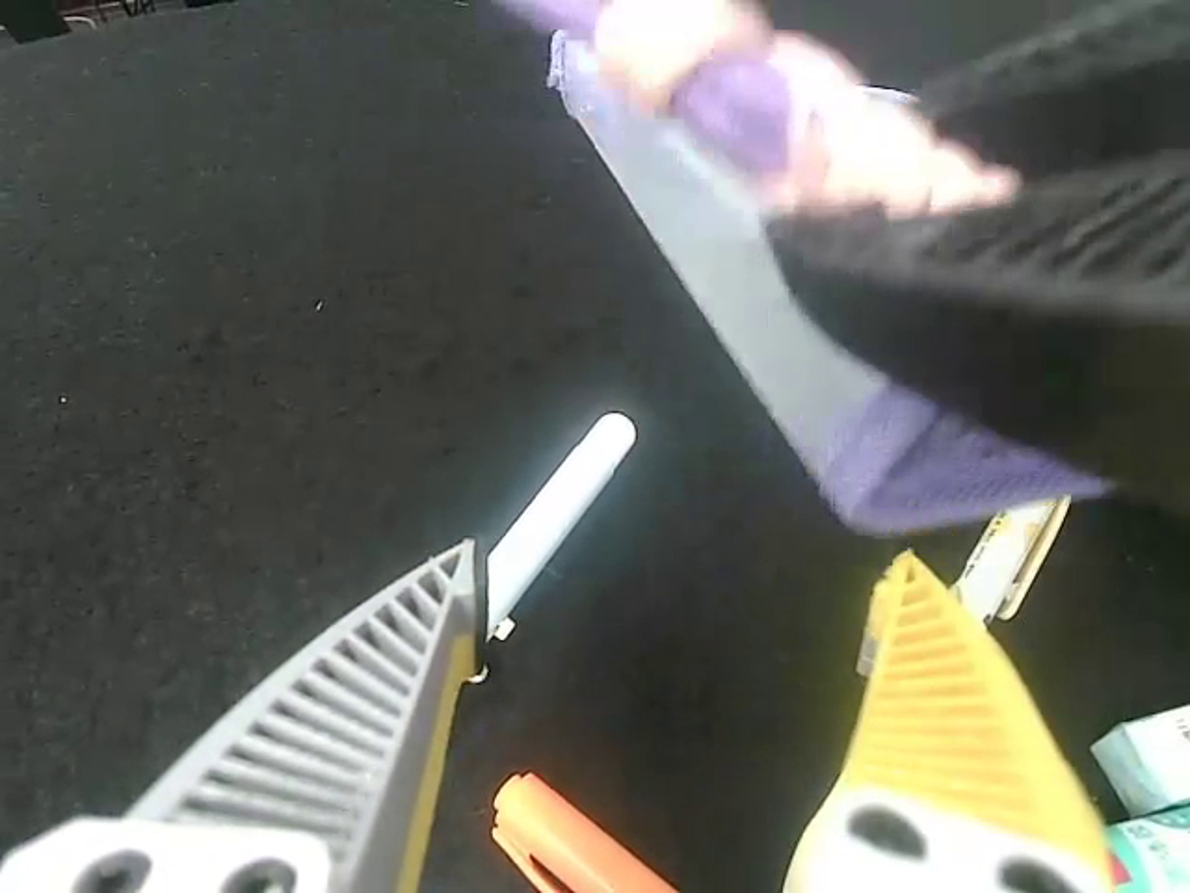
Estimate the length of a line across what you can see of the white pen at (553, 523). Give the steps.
True size ~ 1.4 cm
Opposite edges: (527, 506), (568, 534)
Size in the image = sqrt((568 - 527)**2 + (534 - 506)**2) = 50 px
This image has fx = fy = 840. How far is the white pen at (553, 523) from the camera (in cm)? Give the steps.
Depth = focal length * true size / size in the image = 840 * 1.4 / 50 = 23.5 cm
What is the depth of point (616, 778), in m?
0.185
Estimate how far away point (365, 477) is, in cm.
23.8
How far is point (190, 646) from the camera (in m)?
0.210
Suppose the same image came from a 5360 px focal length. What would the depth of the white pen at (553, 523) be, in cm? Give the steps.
Depth = focal length * true size / size in the image = 5360 * 1.4 / 50 = 150.1 cm
